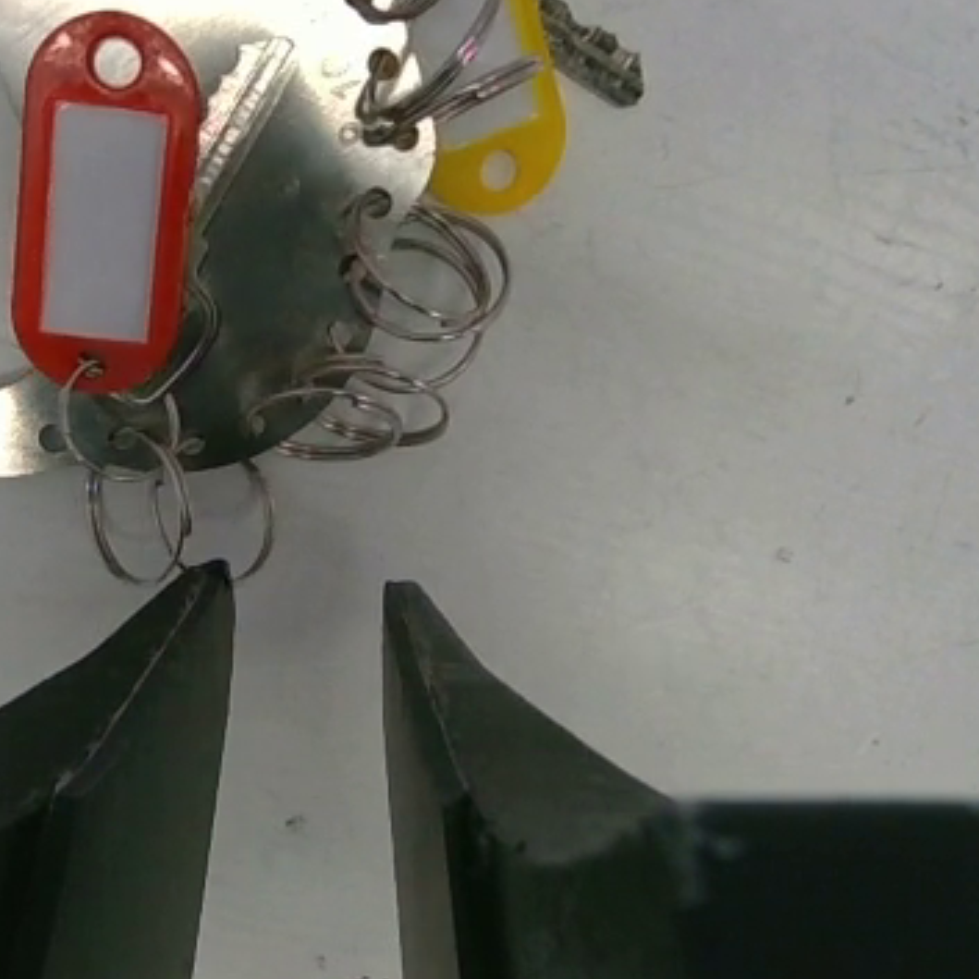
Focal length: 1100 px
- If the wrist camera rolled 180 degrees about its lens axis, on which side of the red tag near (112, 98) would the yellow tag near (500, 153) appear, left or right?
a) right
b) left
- b
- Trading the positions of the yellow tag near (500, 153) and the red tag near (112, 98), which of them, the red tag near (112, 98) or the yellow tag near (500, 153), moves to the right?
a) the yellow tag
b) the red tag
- b
